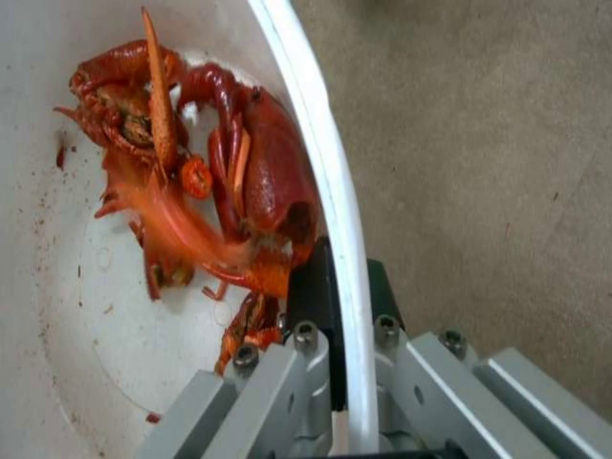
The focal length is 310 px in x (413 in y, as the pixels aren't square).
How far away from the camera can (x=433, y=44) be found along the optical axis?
0.661m

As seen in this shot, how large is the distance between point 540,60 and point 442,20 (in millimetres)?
194

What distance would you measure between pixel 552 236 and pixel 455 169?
203 millimetres

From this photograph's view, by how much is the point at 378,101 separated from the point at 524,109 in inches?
11.31

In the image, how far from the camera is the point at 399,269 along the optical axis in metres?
0.734

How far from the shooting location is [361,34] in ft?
2.351

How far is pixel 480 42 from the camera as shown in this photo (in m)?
0.627

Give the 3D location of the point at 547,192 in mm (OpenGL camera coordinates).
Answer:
(472, 53, -602)

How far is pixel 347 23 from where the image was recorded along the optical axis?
724mm

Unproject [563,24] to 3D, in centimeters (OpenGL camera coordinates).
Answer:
(47.7, 28.4, -57.4)

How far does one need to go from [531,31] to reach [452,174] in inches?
9.52

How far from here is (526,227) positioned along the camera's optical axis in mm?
622

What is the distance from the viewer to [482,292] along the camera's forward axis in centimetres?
66.6

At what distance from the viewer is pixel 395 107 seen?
0.703 m

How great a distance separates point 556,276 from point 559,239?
57mm

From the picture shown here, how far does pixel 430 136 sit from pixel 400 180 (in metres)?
0.096

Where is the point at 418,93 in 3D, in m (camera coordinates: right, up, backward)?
(0.248, 0.223, -0.681)

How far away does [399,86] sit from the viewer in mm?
695
